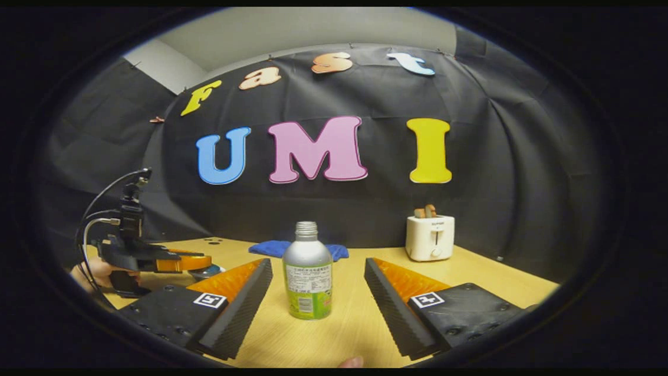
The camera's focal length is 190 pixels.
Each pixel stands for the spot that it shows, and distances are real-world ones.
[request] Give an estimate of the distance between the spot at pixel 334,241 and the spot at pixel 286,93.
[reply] 705 mm
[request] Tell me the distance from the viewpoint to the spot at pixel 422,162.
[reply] 628 mm
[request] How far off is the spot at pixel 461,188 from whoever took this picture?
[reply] 609 mm
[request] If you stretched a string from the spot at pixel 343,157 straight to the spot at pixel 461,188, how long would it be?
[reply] 487 mm
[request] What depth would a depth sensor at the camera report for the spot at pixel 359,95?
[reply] 650 mm
